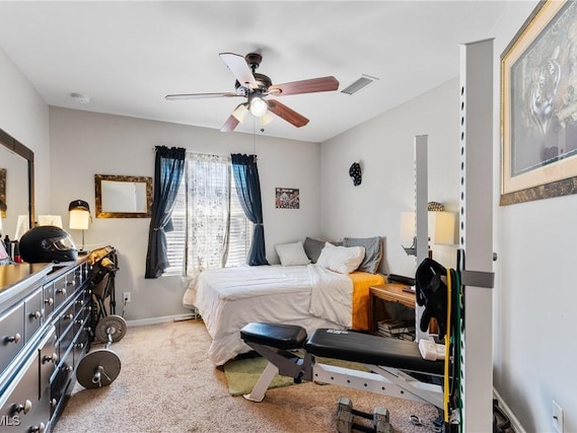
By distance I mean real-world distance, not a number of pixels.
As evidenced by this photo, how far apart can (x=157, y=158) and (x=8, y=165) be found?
1653 millimetres

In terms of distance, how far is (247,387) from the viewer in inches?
86.6

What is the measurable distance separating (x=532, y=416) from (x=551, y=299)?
69 cm

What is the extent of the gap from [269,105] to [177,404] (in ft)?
7.94

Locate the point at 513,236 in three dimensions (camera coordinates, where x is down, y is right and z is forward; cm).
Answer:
(12, 137, 182)

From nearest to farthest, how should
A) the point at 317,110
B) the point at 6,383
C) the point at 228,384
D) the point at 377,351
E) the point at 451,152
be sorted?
the point at 6,383 → the point at 377,351 → the point at 228,384 → the point at 451,152 → the point at 317,110

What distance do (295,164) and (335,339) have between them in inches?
130

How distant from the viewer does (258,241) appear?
4.29 meters

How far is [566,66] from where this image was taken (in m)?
1.33

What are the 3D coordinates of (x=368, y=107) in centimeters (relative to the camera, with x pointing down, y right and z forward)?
(-130, 95, 348)

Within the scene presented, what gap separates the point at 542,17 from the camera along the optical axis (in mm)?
1516

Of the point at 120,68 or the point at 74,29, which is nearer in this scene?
the point at 74,29

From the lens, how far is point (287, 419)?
1879 millimetres

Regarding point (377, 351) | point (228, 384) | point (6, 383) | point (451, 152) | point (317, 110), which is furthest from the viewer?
point (317, 110)

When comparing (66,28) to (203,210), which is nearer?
(66,28)

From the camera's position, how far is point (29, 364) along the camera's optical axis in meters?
1.18

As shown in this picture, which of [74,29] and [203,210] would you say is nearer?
[74,29]

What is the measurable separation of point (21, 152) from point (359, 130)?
3774 millimetres

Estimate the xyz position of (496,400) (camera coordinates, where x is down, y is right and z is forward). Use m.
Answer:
(1.16, 1.30, 1.87)

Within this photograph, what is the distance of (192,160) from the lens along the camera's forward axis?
12.9 ft

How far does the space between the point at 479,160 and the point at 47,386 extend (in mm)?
2234

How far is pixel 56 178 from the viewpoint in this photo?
3.23 m

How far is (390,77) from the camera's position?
275cm
